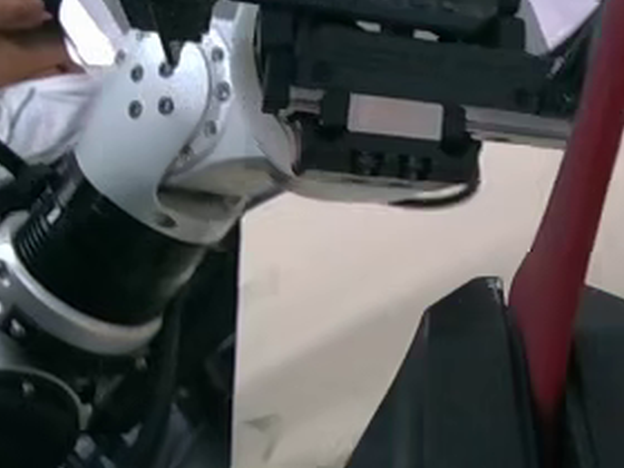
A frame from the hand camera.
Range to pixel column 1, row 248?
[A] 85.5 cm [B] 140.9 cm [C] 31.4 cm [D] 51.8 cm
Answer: C
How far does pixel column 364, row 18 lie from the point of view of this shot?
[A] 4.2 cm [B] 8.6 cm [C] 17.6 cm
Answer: C
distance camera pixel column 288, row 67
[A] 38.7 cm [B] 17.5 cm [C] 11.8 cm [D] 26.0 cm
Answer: B
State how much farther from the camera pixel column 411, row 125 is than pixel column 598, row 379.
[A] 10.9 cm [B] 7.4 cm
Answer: A
